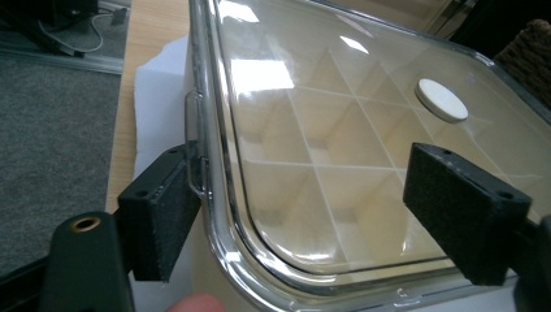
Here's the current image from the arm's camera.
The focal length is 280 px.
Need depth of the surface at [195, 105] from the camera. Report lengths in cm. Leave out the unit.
9.0
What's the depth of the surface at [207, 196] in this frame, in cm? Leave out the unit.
7.0
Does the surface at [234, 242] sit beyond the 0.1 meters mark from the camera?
Nope.
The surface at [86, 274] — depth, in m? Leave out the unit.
0.048
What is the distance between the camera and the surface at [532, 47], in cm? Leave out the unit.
30.8
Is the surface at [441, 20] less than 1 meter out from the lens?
Nope.
